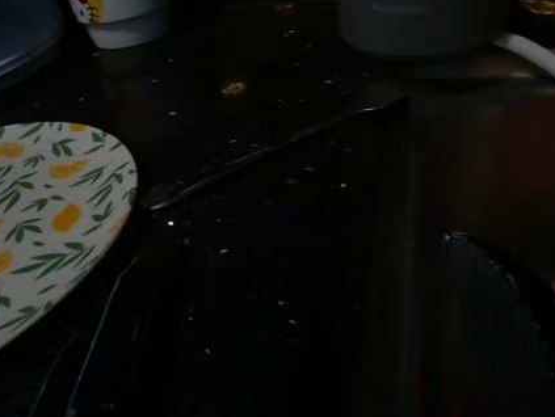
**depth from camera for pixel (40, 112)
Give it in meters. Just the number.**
0.355

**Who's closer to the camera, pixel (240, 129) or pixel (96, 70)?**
pixel (240, 129)

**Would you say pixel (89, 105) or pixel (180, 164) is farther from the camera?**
pixel (89, 105)

